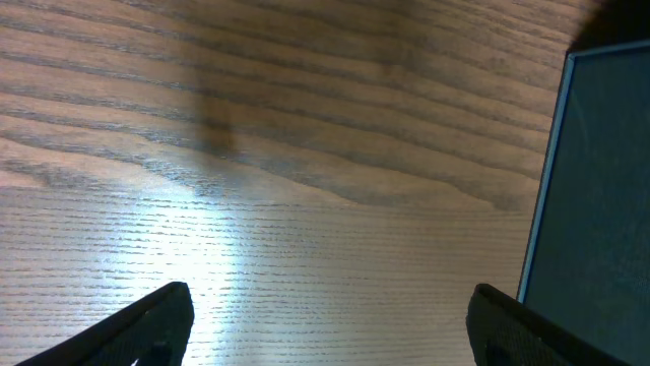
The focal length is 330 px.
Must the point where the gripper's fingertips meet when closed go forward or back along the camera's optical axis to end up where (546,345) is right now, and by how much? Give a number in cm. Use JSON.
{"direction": "back", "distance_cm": 3.3}

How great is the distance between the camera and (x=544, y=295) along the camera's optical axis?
18.6cm

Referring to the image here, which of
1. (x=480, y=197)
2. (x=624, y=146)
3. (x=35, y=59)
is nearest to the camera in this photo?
(x=35, y=59)

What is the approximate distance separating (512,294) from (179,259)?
19.8 centimetres

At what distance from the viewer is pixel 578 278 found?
0.17m

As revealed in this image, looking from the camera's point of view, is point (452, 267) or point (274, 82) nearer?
point (274, 82)

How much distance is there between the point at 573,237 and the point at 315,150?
141mm

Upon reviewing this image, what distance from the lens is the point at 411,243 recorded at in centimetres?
18.3

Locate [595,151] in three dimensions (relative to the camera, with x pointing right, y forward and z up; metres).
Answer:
(0.130, 0.159, 0.015)

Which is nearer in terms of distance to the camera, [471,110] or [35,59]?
[35,59]

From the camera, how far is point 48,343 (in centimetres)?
15.4

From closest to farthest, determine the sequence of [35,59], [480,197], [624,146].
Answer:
[35,59], [624,146], [480,197]

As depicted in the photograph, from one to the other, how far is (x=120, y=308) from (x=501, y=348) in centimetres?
16.3

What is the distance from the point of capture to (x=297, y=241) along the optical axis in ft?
0.55

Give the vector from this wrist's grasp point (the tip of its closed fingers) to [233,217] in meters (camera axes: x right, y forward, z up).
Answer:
(-0.044, 0.063, 0.018)

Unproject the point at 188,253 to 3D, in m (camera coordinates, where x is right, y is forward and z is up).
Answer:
(-0.067, 0.158, -0.034)

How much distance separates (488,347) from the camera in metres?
0.08

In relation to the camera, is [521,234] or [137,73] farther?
[521,234]

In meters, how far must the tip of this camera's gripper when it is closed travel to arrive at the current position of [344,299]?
0.09

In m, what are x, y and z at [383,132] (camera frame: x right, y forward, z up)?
(0.028, 0.164, 0.025)

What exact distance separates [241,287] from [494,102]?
6.41 inches

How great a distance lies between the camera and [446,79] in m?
0.16

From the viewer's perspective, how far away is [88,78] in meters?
0.13

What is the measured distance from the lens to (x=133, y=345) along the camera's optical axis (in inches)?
2.71

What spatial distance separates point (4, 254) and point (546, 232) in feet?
0.88

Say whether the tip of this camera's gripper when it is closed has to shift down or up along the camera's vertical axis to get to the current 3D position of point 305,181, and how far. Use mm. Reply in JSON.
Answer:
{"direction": "up", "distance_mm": 35}

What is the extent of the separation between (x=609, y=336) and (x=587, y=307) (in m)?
0.01
